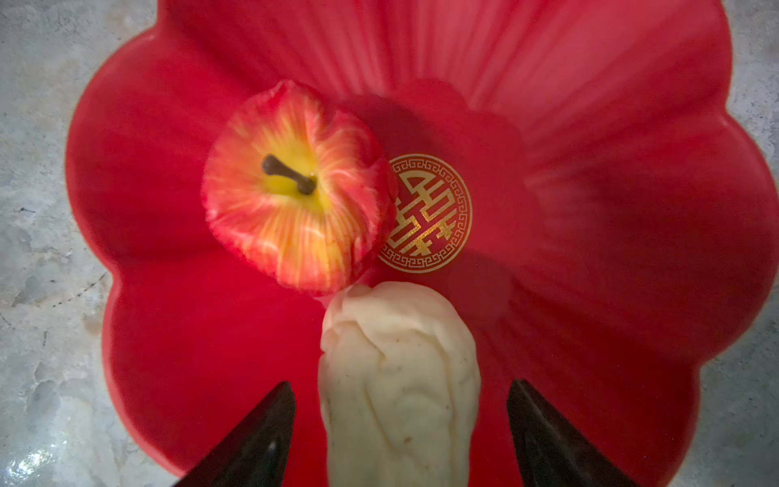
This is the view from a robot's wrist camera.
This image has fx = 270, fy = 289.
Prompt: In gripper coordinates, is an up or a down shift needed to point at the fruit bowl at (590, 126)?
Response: Up.

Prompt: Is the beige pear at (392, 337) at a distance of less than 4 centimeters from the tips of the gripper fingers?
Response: Yes.

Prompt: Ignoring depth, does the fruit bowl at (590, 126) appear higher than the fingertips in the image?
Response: Yes.

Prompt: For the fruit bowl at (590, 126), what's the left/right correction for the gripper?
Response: 9.2 centimeters to the right.

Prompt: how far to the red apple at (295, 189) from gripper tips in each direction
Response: 3.0 centimeters to the left / 6.4 centimeters up / 1.7 centimeters forward.

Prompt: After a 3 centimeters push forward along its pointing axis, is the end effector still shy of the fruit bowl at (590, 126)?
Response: Yes.

